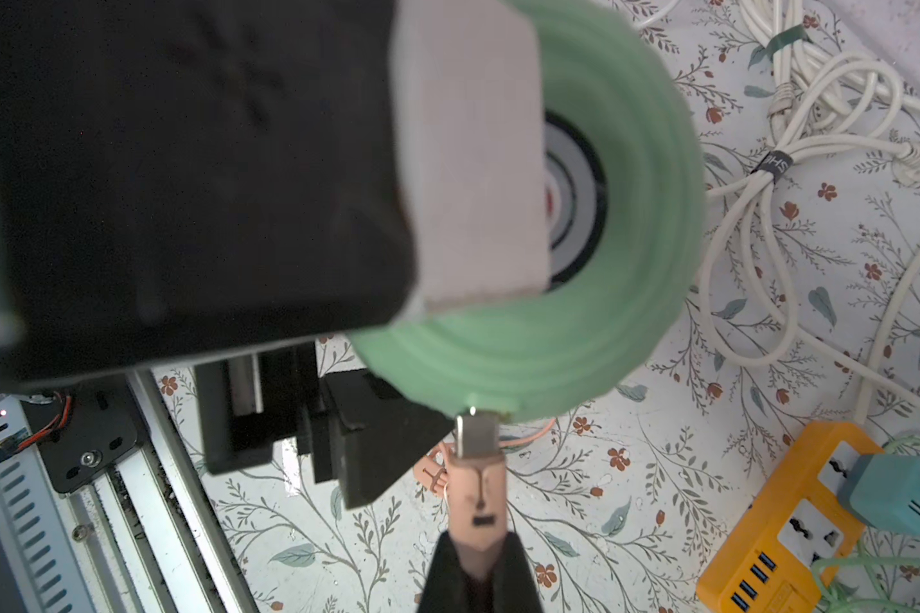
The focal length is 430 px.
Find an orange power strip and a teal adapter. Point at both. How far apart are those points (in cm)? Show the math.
Orange power strip: pixel (781, 556), depth ≈ 29.1 cm
Teal adapter: pixel (898, 494), depth ≈ 25.8 cm
Gap in the image plane ≈ 7.0 cm
Depth gap = 29.1 − 25.8 = 3.3 cm
Distance = √(gap in the image plane² + depth gap²) = √(7.0² + 3.3²) = 7.7 cm
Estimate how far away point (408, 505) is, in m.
0.329
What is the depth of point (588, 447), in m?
0.337
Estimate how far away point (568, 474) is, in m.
0.333
